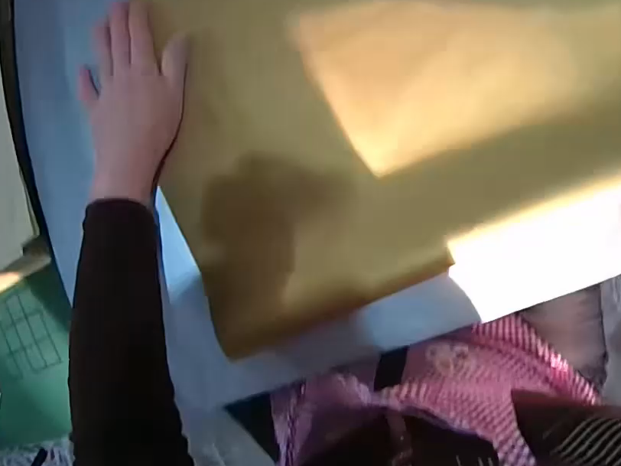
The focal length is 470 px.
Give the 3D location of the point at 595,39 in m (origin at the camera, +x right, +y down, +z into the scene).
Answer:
(0.210, -0.164, 0.300)

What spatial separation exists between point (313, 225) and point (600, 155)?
226mm

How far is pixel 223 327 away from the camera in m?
0.391

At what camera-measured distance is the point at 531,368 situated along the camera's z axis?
0.400 m

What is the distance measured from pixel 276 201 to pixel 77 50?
0.908 ft

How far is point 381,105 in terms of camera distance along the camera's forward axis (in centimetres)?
34.4

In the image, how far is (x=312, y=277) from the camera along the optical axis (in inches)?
14.28

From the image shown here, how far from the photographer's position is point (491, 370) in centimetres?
39.4

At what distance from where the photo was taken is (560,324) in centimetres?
41.2

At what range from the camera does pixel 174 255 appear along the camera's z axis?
402mm

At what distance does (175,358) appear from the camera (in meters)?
0.408

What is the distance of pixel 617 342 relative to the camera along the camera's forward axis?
0.845m

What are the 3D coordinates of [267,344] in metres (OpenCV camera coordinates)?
(-0.038, 0.091, 0.388)

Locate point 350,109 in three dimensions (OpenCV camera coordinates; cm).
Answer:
(2.7, -9.3, 35.0)
